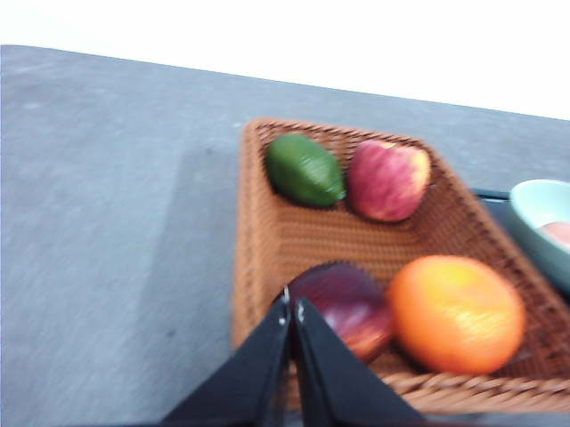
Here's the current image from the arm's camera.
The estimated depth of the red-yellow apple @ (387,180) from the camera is 33.8cm.
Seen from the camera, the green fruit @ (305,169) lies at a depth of 35.1cm.
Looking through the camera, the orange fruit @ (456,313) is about 22.0cm away.
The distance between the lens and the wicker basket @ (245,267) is 22.7cm.
